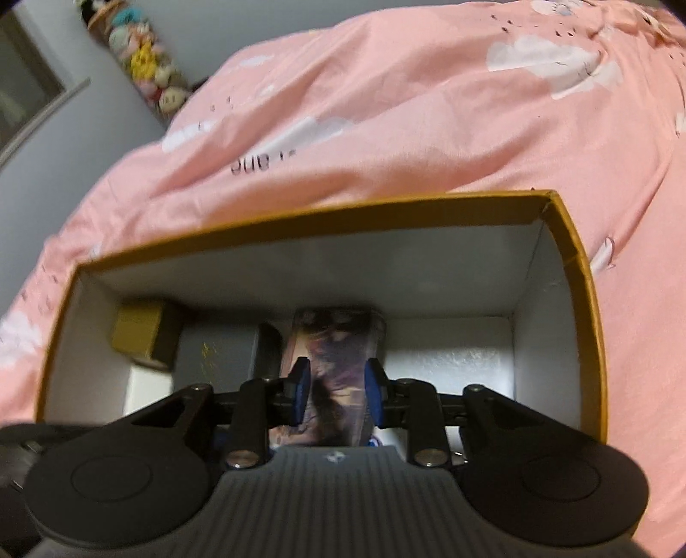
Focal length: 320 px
Along the camera's viewing axis, the orange-rimmed carton at [325, 216] is 0.121 m out.
The 3D distance between the orange-rimmed carton at [325, 216] and point [142, 119] comes to 2.009 m.
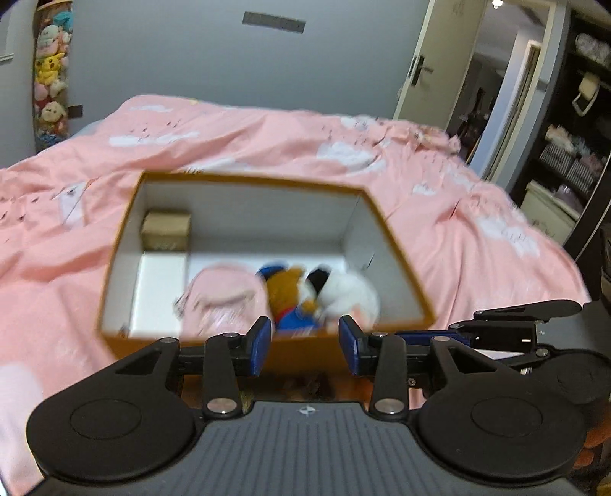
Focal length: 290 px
Along the camera's viewing axis, the blue cap at [272, 269] is 0.321 m out.
The 3D distance between point [270, 125] and the door at [432, 69] comes to 1.865 m.
